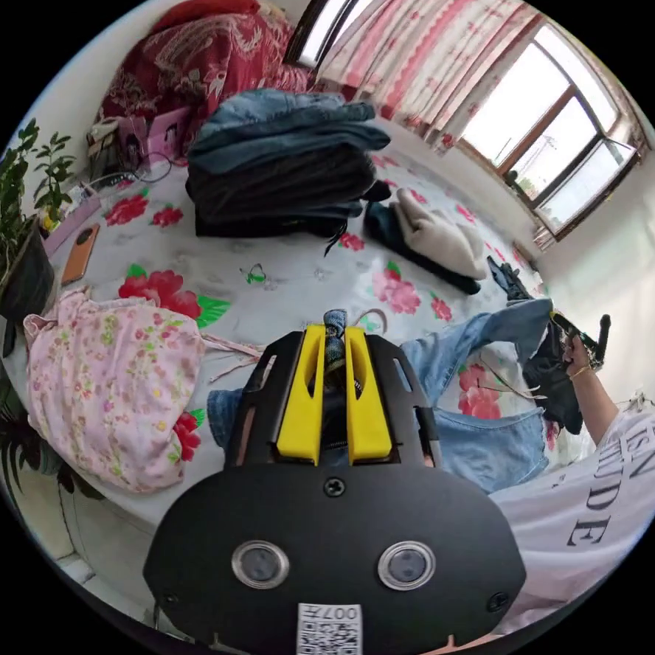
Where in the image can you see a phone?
(80,254)

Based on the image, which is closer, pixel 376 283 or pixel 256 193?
pixel 256 193

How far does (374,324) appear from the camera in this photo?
417mm

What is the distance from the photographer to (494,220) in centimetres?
133.2

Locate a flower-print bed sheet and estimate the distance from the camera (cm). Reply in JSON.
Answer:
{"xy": [290, 274], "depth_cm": 40.2}

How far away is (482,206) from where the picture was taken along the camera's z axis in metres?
1.272

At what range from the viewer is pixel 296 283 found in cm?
39.8

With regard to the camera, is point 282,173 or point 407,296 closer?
point 282,173

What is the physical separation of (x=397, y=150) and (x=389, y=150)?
92 mm

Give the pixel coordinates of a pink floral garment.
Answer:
(107, 386)

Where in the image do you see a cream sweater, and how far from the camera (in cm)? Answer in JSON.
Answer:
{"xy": [438, 238], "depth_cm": 48.5}

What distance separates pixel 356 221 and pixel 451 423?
57.4 cm

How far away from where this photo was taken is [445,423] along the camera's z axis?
340 mm

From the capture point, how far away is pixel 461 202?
1.224m

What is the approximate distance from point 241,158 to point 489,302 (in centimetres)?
88.3

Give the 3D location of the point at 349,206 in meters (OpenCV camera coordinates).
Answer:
(0.047, -0.266, 0.412)

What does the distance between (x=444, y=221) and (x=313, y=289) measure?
464 mm

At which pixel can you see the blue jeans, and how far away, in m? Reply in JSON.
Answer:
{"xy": [493, 437], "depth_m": 0.374}

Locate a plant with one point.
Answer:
(4, 203)

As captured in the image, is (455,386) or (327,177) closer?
(327,177)

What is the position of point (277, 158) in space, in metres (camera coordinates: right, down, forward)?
(-0.080, -0.257, 0.250)

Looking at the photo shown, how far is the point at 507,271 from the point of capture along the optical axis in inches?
34.36

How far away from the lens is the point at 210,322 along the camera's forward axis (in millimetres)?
310
